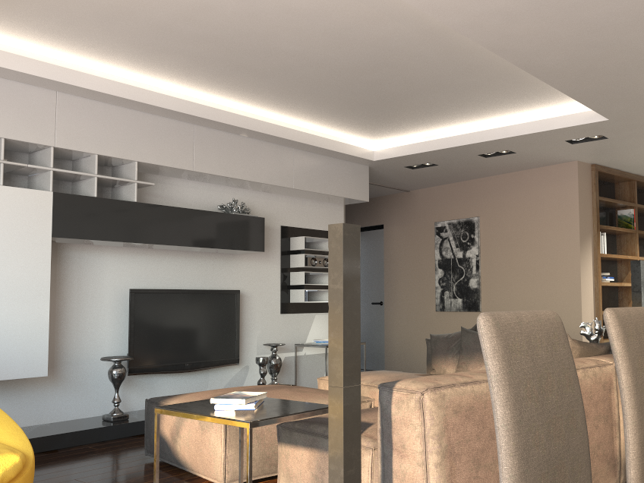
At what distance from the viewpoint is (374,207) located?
9692 millimetres

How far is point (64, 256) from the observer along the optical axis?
5.39 metres

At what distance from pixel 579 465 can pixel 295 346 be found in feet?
18.3

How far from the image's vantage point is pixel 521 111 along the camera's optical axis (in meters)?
5.86

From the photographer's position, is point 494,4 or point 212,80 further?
point 212,80

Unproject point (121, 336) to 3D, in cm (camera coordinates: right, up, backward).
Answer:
(-161, -77, -567)

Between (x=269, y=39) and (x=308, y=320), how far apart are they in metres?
3.50

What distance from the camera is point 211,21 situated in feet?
13.7

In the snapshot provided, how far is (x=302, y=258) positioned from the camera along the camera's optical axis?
6901 millimetres

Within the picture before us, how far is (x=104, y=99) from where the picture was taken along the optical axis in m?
5.20

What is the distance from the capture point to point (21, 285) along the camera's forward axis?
4.77 meters

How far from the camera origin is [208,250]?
20.3 ft

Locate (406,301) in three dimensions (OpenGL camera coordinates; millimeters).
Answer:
(1152, -824, -9031)

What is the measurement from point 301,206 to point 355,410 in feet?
16.2

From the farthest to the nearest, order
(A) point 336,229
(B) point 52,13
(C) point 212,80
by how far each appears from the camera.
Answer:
1. (C) point 212,80
2. (B) point 52,13
3. (A) point 336,229

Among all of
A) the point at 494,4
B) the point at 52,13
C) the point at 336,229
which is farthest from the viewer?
the point at 52,13

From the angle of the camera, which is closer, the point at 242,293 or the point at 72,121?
the point at 72,121

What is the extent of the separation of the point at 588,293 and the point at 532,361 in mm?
6083

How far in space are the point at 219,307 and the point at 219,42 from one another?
2.56 meters

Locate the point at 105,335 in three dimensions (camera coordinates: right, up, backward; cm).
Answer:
(-171, -75, -557)

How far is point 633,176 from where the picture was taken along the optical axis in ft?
25.0

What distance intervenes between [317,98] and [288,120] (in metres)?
0.76

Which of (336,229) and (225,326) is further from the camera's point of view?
(225,326)
